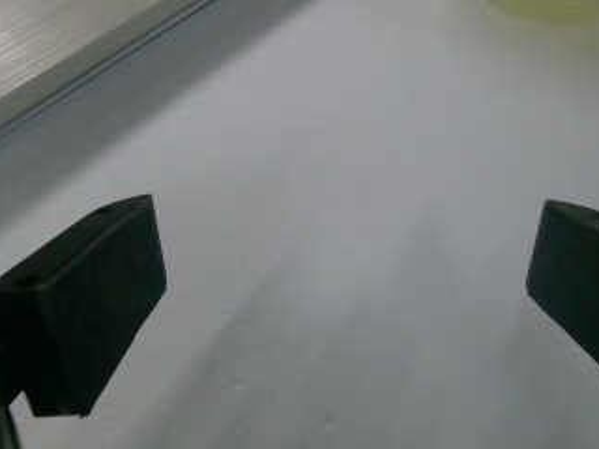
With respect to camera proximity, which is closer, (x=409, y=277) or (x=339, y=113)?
(x=409, y=277)

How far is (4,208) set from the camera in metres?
0.16

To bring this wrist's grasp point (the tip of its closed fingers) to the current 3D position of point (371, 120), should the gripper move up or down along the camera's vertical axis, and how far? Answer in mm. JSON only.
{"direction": "up", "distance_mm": 46}

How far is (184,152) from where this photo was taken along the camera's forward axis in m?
0.17

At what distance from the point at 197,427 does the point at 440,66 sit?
0.579ft

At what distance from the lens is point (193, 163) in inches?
6.44

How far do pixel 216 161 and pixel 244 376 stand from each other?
84 millimetres

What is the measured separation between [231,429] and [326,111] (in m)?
0.13

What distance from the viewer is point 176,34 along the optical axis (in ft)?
0.68

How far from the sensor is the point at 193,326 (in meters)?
0.13

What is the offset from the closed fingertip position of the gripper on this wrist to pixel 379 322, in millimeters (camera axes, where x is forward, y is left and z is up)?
(15, -10, -29)

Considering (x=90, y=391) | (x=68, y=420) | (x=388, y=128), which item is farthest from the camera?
(x=388, y=128)

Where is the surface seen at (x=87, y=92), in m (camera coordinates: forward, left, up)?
(0.187, 0.096, 0.060)

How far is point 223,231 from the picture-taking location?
14.7 centimetres

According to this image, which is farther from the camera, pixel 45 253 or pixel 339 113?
pixel 339 113

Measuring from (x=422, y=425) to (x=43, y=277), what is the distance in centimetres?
9.9

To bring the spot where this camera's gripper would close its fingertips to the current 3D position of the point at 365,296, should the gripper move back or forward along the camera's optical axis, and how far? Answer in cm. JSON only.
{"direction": "forward", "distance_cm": 2.0}

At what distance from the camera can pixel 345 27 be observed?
0.20m

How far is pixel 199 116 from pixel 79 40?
64 mm

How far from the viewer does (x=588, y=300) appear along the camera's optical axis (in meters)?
0.07

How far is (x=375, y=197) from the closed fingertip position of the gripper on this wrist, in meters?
0.04

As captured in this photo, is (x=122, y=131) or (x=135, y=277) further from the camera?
(x=122, y=131)

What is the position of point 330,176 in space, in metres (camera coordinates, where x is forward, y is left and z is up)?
(0.157, -0.012, 0.018)

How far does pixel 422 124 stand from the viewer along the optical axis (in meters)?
0.17

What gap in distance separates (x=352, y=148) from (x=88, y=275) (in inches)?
4.49

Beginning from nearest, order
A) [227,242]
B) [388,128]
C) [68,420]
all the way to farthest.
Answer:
[68,420], [227,242], [388,128]

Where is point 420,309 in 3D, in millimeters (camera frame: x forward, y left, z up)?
(128, -39, -27)
